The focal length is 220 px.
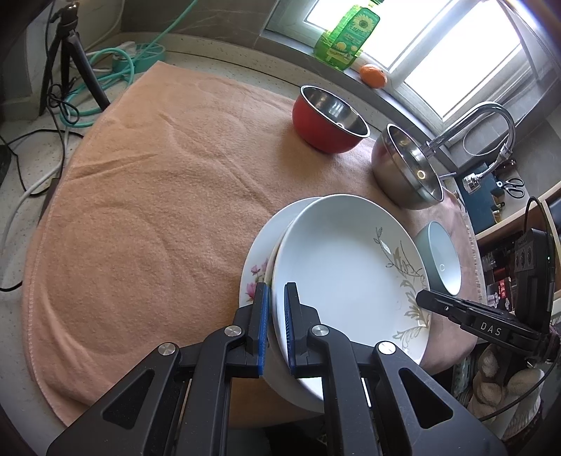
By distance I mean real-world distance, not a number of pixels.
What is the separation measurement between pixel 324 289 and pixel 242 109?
24.3 centimetres

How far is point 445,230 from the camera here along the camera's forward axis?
10.16 inches

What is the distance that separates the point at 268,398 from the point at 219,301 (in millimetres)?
93

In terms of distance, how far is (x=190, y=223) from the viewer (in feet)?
0.561

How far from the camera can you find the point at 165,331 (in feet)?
0.432

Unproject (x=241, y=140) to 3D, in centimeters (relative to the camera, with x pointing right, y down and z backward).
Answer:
(-4.0, -10.6, -22.8)

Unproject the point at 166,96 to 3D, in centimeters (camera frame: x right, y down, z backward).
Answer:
(-14.3, -17.7, -21.2)

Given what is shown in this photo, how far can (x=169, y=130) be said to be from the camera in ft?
0.638

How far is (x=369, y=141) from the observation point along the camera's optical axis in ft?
1.210

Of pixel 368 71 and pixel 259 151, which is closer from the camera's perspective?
pixel 259 151

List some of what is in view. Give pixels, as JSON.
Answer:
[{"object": "dish-soap bottle", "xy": [347, 35]}, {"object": "floral plate", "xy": [252, 277]}]

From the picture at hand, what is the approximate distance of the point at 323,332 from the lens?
0.075 meters

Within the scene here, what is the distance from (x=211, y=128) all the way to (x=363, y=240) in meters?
0.202

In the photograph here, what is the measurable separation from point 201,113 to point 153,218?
0.148 m

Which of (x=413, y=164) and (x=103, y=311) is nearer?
(x=103, y=311)

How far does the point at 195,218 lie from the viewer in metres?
0.175

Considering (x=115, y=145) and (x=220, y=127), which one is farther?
(x=220, y=127)

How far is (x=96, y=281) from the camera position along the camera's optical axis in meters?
0.119
